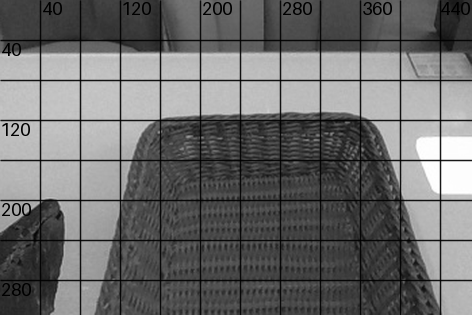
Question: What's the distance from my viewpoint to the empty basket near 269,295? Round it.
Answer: about 46 centimetres

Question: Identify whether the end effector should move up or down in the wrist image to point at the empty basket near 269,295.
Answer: down

